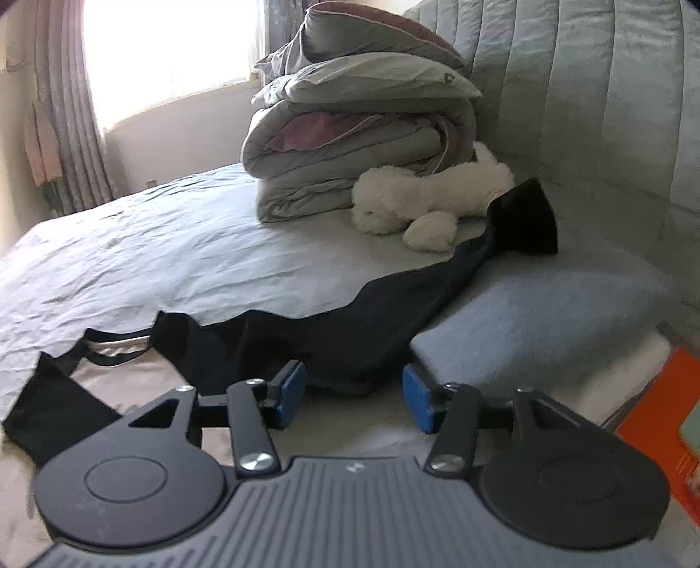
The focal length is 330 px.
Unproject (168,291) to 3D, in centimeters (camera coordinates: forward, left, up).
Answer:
(46.2, 29.4, -0.3)

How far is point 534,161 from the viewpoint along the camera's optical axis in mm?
512

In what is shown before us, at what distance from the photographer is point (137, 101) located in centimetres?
178.2

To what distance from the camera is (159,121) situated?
1870 mm

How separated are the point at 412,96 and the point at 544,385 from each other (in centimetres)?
58.4

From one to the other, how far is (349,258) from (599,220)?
389mm

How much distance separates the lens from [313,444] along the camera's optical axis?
23.9cm

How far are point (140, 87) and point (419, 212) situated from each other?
2.57 meters

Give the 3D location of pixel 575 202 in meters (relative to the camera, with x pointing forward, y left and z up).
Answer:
(0.425, -0.362, 0.141)

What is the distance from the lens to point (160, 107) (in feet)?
5.96

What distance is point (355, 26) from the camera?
1.652 feet

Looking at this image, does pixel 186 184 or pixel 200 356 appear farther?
pixel 186 184

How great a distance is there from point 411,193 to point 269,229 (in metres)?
0.29

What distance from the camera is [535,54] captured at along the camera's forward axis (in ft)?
1.44

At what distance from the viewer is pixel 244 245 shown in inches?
22.33

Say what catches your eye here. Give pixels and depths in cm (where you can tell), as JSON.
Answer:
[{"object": "orange box", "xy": [669, 419]}, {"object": "white plush toy", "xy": [428, 197], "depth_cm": 48.4}, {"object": "grey pillow", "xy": [547, 323], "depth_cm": 18.2}]

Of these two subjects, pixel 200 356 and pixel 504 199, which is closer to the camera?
pixel 504 199

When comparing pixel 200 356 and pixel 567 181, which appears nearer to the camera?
pixel 200 356
